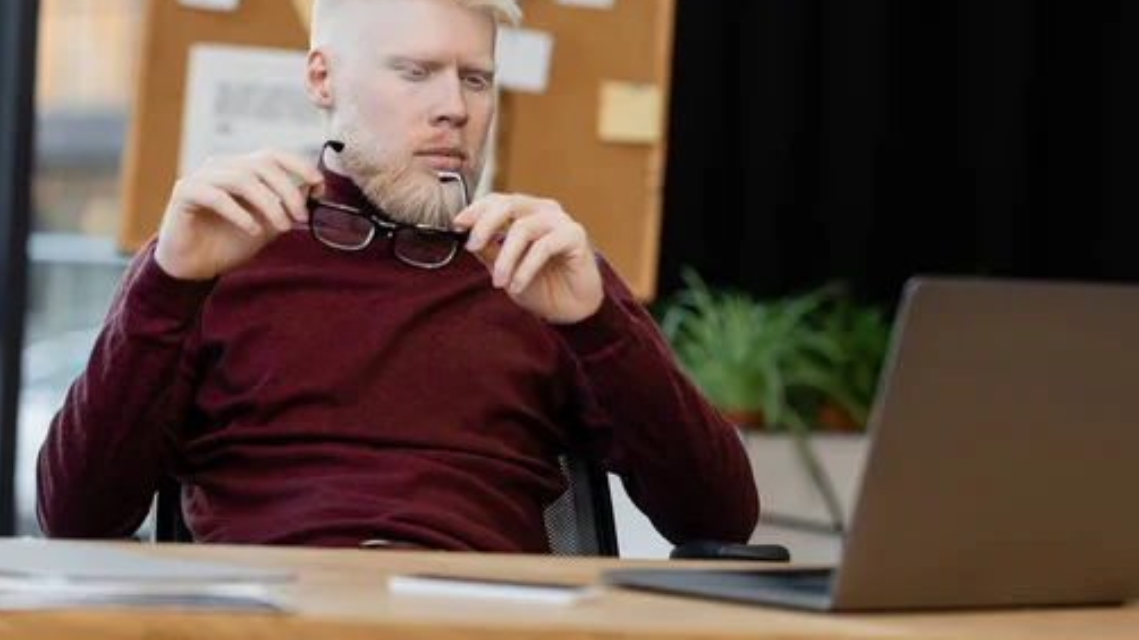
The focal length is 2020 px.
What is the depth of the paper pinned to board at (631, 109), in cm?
377.1
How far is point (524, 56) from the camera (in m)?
3.73
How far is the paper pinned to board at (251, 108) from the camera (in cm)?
358.8
